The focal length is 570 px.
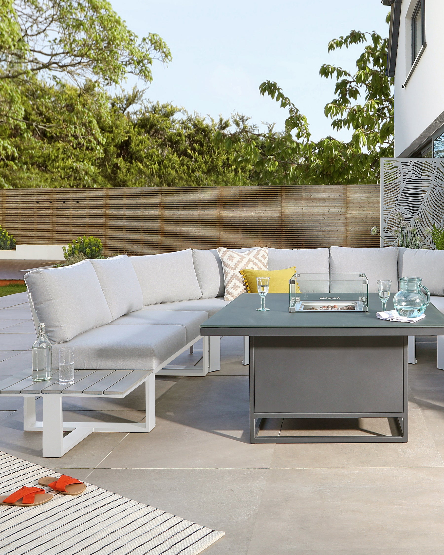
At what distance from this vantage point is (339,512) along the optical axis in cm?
201

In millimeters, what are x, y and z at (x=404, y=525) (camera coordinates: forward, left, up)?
(1914, -615, -833)

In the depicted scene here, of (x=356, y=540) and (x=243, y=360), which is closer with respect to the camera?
(x=356, y=540)

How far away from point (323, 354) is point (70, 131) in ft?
47.3

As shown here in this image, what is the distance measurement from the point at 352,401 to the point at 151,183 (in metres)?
16.8

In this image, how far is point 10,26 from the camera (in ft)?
44.2

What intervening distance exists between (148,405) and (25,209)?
36.3 ft

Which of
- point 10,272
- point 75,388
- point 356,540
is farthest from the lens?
point 10,272

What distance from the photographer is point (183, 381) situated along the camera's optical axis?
3.90 metres

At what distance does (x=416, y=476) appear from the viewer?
229 centimetres

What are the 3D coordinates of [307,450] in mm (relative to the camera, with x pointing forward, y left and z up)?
(2615, -392, -793)

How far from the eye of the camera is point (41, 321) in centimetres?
305

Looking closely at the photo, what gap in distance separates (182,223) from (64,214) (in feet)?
9.12

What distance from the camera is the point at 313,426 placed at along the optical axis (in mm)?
2910

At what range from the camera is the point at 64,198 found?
12.6m

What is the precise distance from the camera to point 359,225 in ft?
36.7

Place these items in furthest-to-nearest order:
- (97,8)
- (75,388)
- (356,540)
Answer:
(97,8), (75,388), (356,540)

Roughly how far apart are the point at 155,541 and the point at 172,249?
1034 cm

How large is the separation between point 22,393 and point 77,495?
0.59 metres

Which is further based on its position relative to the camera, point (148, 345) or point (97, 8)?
point (97, 8)

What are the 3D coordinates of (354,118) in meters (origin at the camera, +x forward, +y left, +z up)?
(11.06, -2.57, 3.09)

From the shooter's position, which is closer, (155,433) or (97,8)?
(155,433)

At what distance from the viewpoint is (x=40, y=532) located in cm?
192
